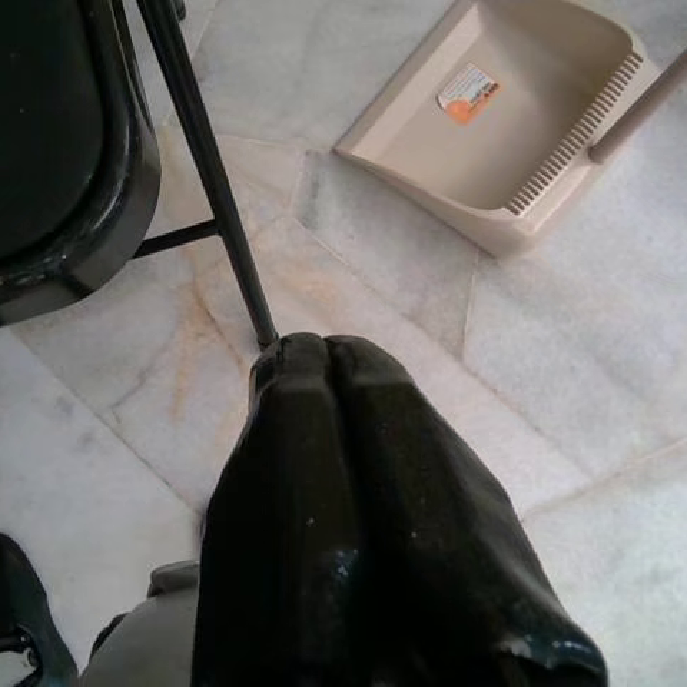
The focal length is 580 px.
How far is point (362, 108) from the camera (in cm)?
66.0
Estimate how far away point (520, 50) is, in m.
0.64
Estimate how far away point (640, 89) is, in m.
0.56
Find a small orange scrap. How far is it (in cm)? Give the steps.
Position in the image: (468, 92)
Opposite edges: (448, 114), (484, 73)
Size in the image = sqrt((484 - 448)^2 + (114 - 73)^2) = 55 px
Real size ≈ 6.1 cm
Depth = focal length * real size / size in the image = 580 * 6.1 / 55 = 64.3 cm
